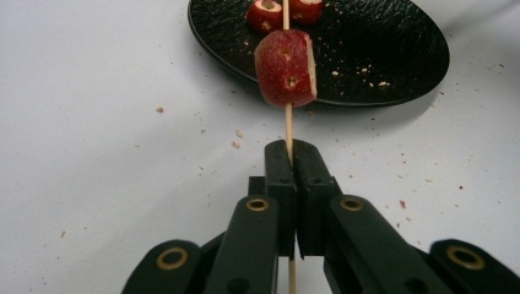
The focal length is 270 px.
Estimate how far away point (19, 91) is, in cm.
16.7
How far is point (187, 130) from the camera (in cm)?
16.2
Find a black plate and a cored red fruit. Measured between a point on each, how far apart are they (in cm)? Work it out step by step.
Black plate: at (379, 45), depth ≈ 22.3 cm
Cored red fruit: at (283, 56), depth ≈ 8.3 cm
Offset across the image ≈ 10.9 cm
Depth offset = 22.3 − 8.3 = 14.0 cm
Distance = √(offset across the image² + depth offset²) = √(10.9² + 14.0²) = 17.7 cm
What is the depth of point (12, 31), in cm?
20.0
